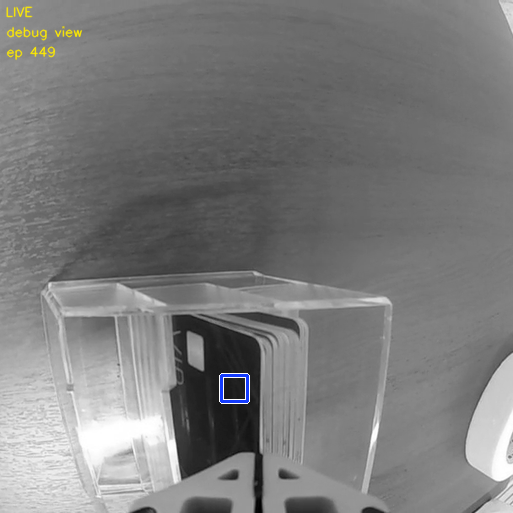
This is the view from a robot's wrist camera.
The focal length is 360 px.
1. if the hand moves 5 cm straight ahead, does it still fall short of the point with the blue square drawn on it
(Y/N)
N
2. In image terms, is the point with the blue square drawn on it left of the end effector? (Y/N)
Y
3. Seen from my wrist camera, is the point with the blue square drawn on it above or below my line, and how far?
0.3 cm up
